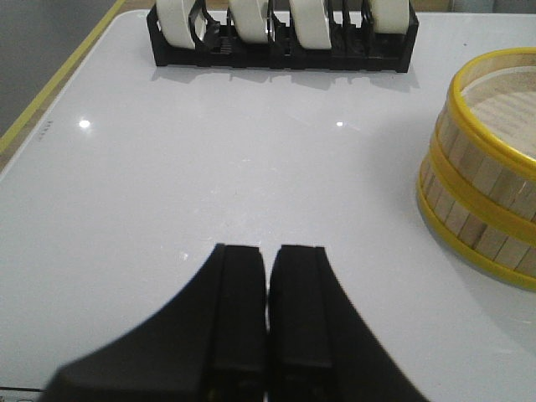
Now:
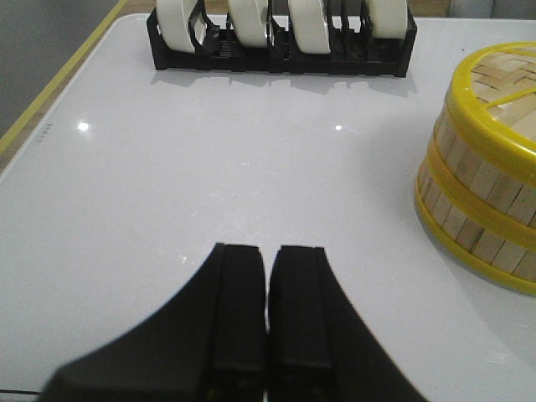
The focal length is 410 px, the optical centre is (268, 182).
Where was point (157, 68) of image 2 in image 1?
[158, 64]
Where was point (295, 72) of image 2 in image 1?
[296, 68]
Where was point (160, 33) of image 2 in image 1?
[160, 29]
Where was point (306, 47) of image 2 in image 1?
[306, 42]
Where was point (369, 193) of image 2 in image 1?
[371, 189]
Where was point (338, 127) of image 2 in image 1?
[340, 123]
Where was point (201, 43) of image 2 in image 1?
[201, 39]
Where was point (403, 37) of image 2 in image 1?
[404, 32]
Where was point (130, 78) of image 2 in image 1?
[130, 75]
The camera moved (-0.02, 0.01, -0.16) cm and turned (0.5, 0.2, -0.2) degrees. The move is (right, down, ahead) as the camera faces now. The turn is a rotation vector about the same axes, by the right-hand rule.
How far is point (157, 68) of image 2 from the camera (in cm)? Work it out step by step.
In image 1: (158, 64)
Lens distortion: small
Without the rotation = (158, 64) rotated by (-0.5, -0.2, 0.2) degrees = (157, 67)
Disparity in y = 67 − 68 = -1 px, too small to triangulate
Depth ≈ 66.7 cm
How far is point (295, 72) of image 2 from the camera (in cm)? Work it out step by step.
In image 1: (296, 68)
Lens distortion: small
Without the rotation = (296, 68) rotated by (-0.5, -0.2, 0.2) degrees = (295, 72)
Disparity in x = 295 − 295 = 0 px, too small to triangulate
Depth ≈ 65.8 cm
